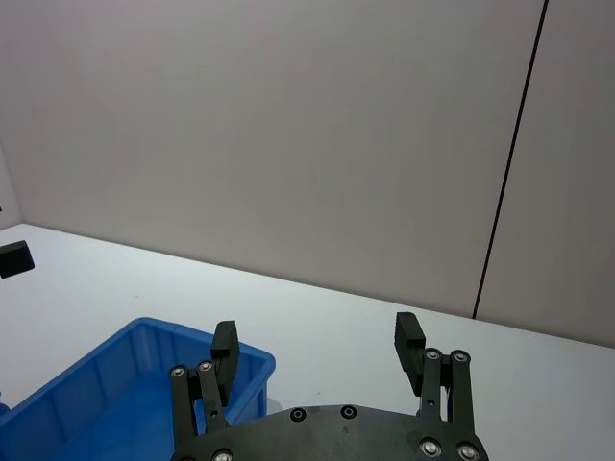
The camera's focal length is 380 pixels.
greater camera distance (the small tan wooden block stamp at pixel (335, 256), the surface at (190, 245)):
Small tan wooden block stamp not visible
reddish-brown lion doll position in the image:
Can't see any reddish-brown lion doll
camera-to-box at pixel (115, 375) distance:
40.1 cm
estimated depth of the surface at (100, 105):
66.9 cm
